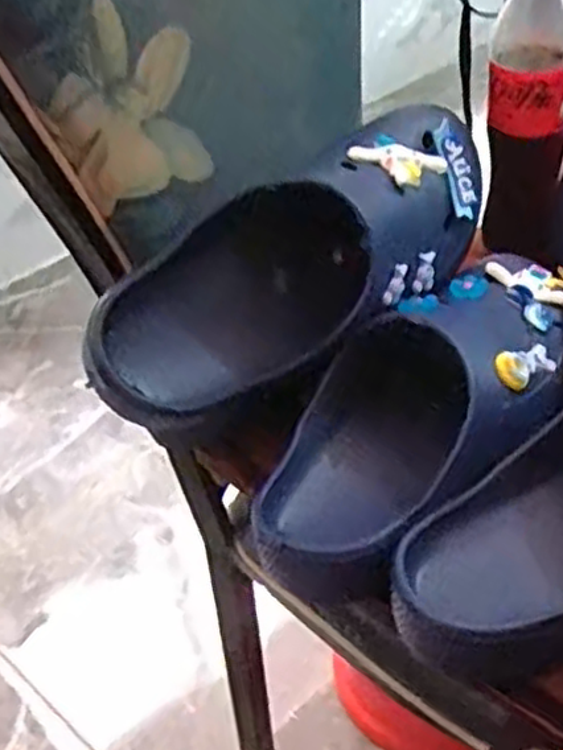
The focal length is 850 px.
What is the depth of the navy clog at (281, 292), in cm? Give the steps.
Edges: (102, 398), (475, 151)
Real span ~ 28.1 cm
Span in pixels = sqrt((475 - 102)**2 + (398 - 151)**2) = 447 px
Distance from the camera = focal length * real span / span in pixels = 850 * 28.1 / 447 = 53.4 cm
